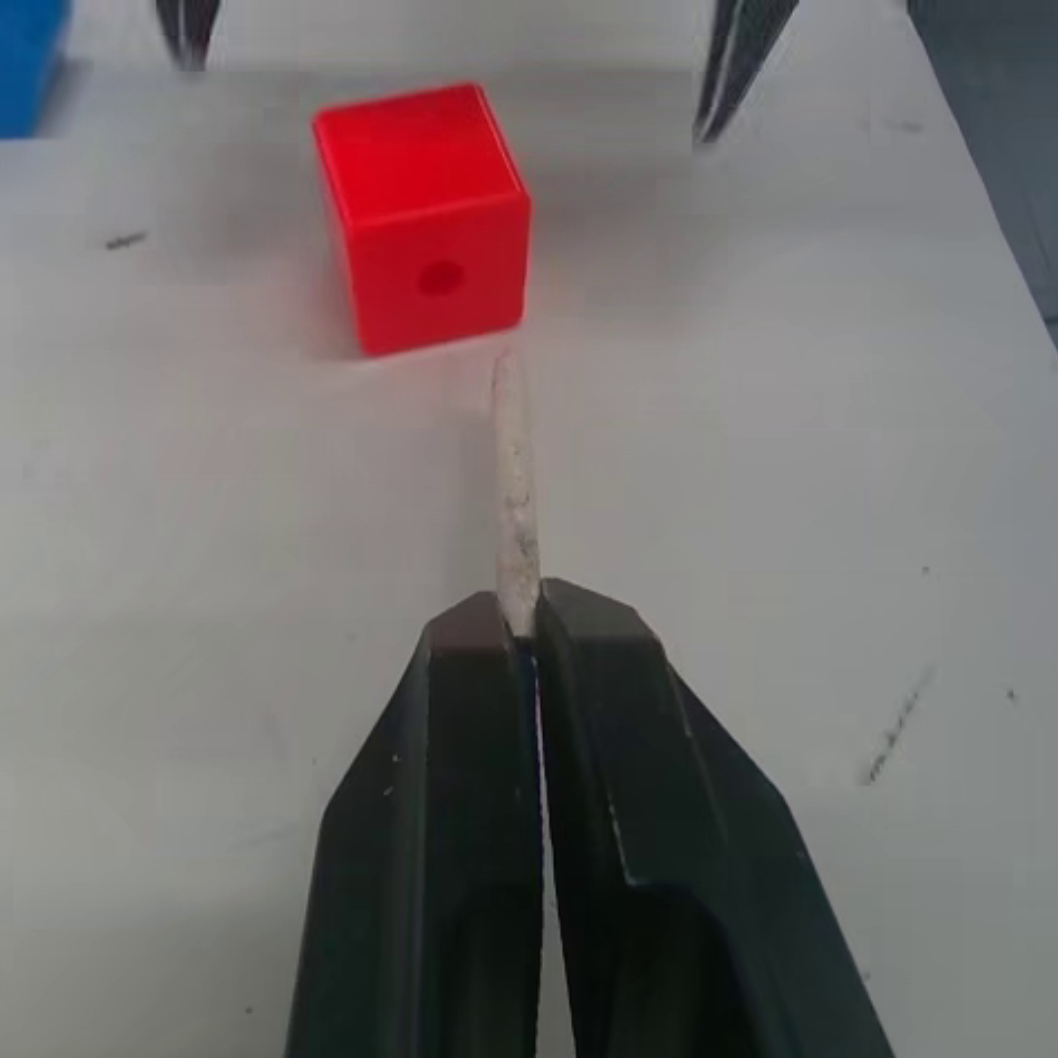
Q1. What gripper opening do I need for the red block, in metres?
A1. 0.029 m.

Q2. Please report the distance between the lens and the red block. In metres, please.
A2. 0.128 m.

